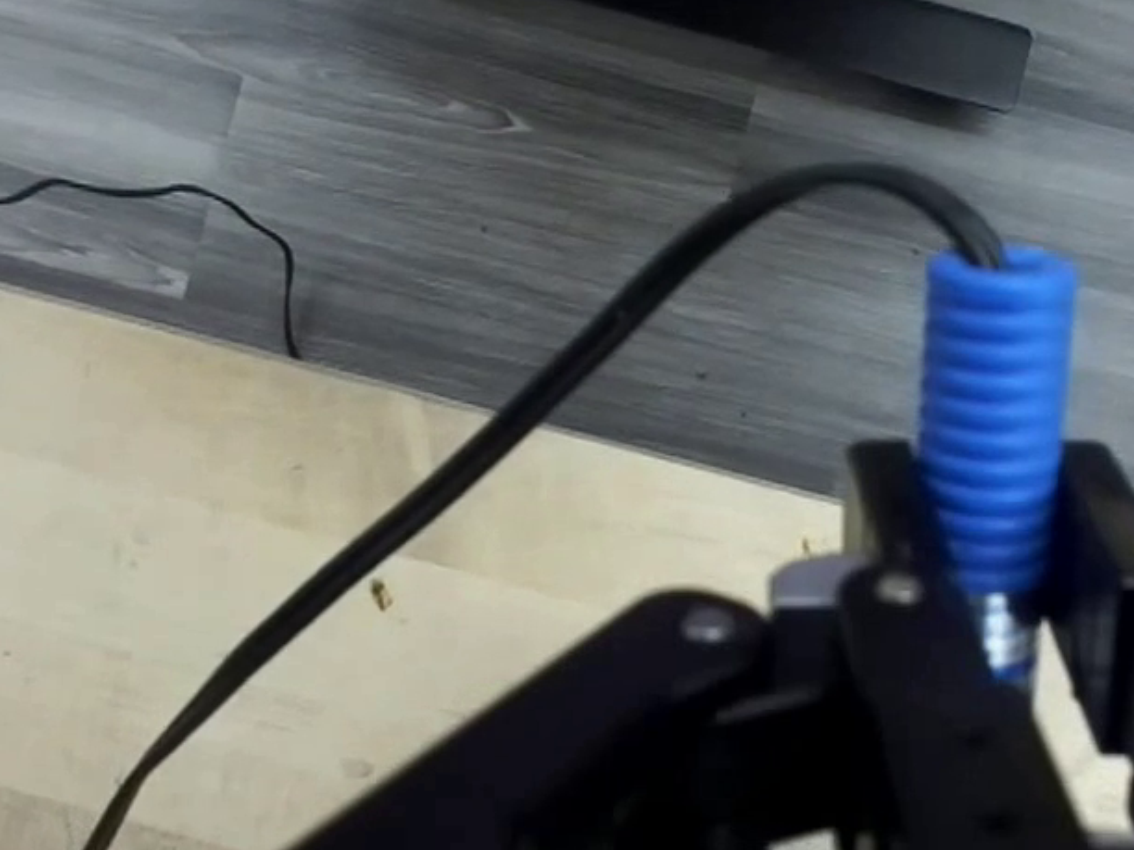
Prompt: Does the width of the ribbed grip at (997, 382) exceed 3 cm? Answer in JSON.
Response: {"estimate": false}

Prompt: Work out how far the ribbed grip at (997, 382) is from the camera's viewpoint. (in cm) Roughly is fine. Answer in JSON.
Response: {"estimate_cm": 16}

